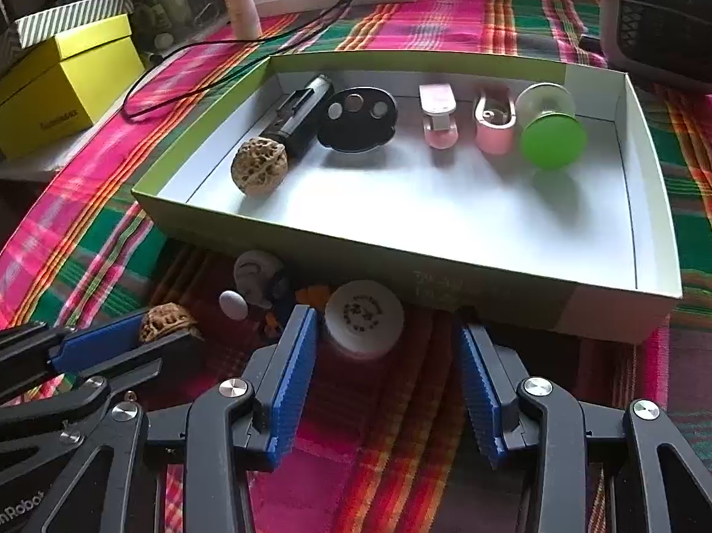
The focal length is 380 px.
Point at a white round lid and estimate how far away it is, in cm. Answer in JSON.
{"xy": [364, 316], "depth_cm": 12.0}
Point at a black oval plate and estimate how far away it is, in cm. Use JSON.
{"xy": [358, 118], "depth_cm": 20.2}
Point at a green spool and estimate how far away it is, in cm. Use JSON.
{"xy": [552, 129], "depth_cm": 15.8}
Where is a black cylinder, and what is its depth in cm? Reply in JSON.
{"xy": [298, 114], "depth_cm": 21.0}
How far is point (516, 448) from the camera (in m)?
0.063
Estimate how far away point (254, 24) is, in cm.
38.4
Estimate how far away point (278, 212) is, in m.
0.187
